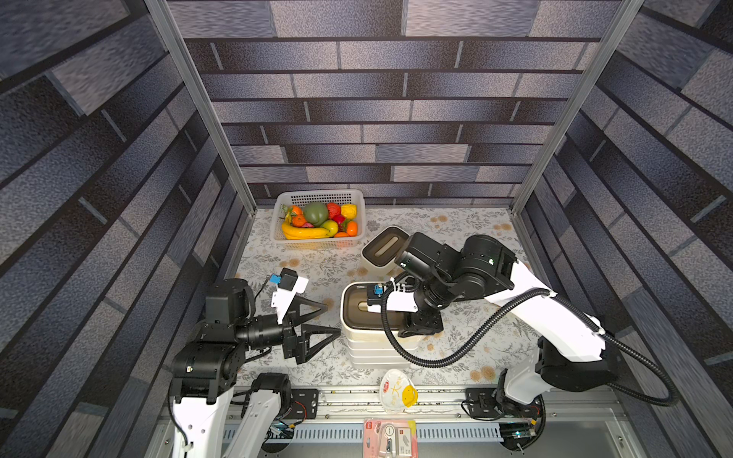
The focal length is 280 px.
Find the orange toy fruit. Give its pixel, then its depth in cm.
(352, 228), 108.9 cm
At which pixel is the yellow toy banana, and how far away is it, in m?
(291, 232), 1.014 m
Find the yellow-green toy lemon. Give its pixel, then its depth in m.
(331, 226), 1.044 m
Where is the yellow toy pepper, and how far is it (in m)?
(348, 210), 1.137 m
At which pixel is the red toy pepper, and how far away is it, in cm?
(334, 209), 113.4 cm
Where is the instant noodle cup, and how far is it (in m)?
(397, 392), 0.693 m
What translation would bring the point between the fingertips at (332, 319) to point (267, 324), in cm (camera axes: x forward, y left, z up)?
-6.7, 10.6, 1.1
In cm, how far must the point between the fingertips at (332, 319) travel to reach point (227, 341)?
19.1
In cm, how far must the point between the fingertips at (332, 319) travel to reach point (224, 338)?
19.5
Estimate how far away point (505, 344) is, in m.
0.859
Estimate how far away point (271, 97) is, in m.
0.900
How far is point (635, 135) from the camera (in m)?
0.705
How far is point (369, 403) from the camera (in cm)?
77.2
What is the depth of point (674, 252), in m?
0.615
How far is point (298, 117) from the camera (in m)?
0.960
